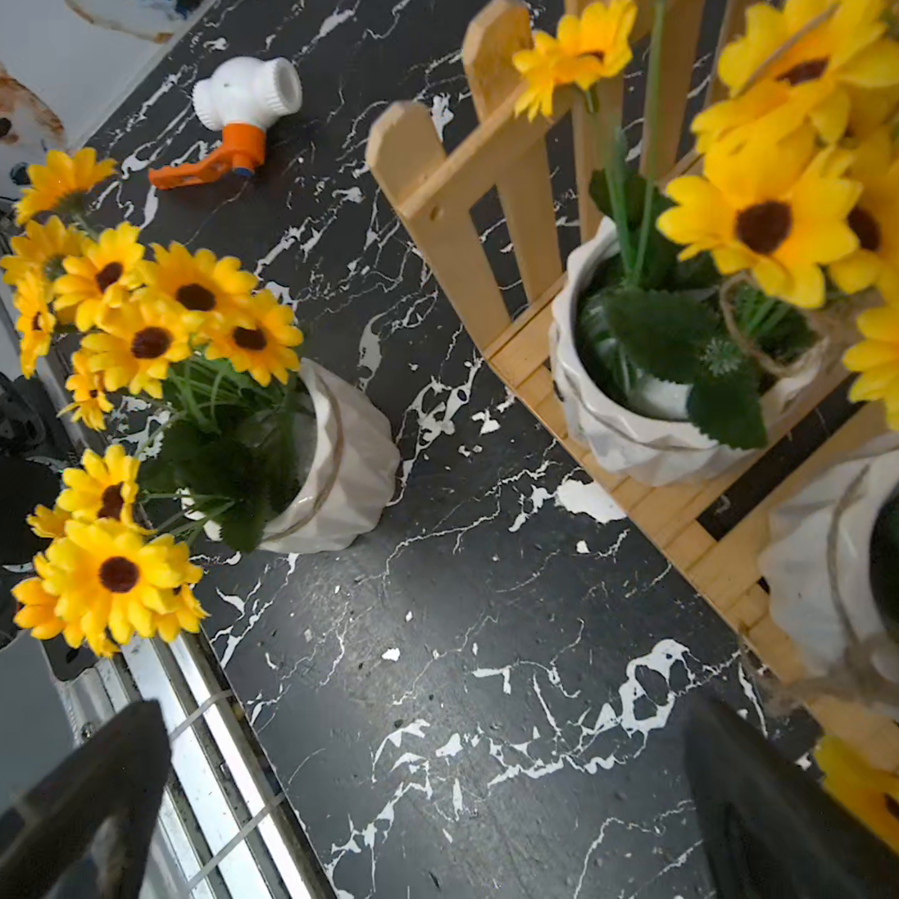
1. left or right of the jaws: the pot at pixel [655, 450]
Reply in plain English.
From what I can see, right.
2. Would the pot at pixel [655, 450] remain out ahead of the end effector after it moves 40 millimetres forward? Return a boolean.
True
